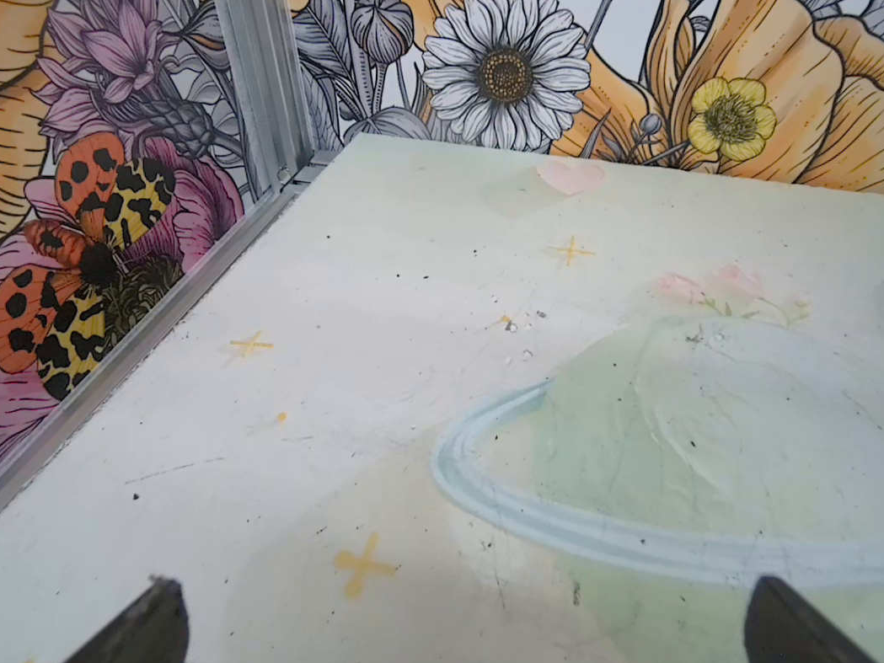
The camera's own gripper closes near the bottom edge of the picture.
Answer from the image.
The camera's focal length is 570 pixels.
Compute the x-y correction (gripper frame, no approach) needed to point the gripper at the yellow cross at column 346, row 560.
left 4.4 cm, down 9.3 cm
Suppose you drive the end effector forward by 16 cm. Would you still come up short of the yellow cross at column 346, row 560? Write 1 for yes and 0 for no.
0
